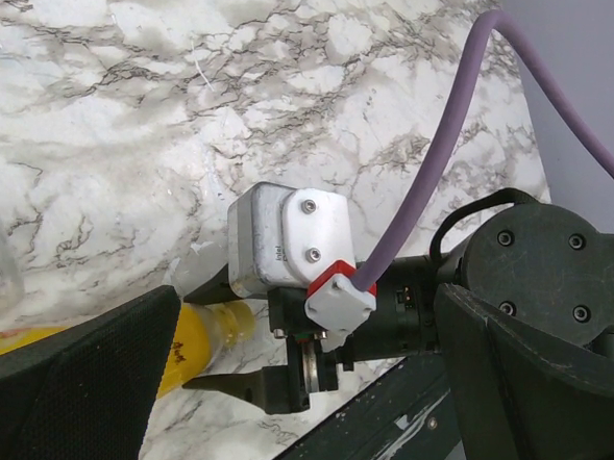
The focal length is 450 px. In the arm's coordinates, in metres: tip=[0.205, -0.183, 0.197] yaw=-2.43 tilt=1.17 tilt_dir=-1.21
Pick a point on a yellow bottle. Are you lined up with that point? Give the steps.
Yellow bottle: pixel (217, 326)
Spot straight below the gripper: (266, 296)
Offset right in the picture ≈ 0.047 m (measured in the arm's xy plane; from this camera angle, the point appears left of the landing spot)
Offset up in the picture ≈ -0.014 m
Picture right, in the arm's axes = (cos(yaw), sin(yaw)) = (cos(-2.43), sin(-2.43)) = (-0.757, -0.653)
Picture up, in the arm's axes = (-sin(yaw), cos(yaw)) = (0.653, -0.757)
Move = offset right × picture right + offset up × picture up = 0.047 × (-0.757, -0.653) + (-0.014) × (0.653, -0.757) = (-0.045, -0.020) m
New position = tip + move = (0.205, -0.183) + (-0.045, -0.020) = (0.160, -0.203) m
Length of the move = √((-0.045)² + (-0.020)²) = 0.049 m
Lined up (within 0.02 m)? 0.049 ≥ 0.02, so no
